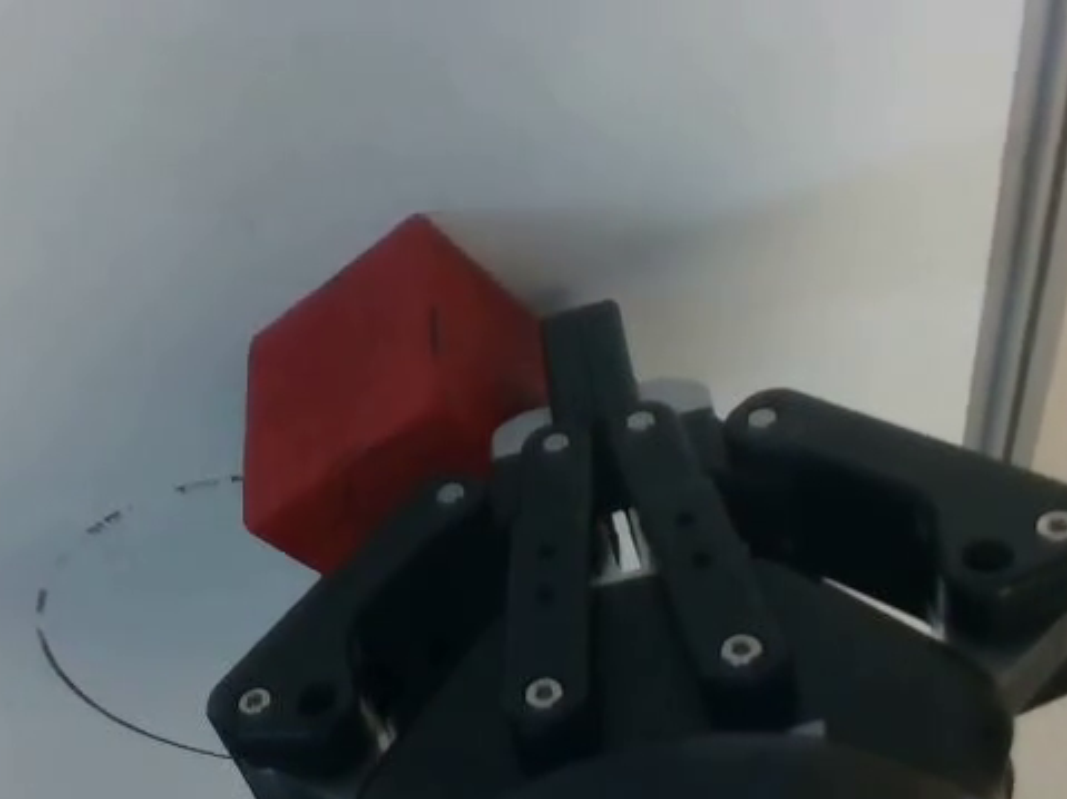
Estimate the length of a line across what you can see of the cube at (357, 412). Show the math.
Actual span ≈ 6.6 cm
Edges: (243, 500), (512, 294)
Apparent span = √((512 - 243)² + (500 - 294)²) = 339 px
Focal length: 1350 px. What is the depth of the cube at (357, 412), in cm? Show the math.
Depth = focal length · actual span / apparent span = 1350 · 6.6 / 339 = 26.3 cm
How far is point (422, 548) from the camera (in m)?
0.182
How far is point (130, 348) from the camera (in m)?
0.285
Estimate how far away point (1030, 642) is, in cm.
15.2
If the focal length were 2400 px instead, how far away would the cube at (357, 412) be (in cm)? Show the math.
Depth = focal length · actual span / apparent span = 2400 · 6.6 / 339 = 46.7 cm
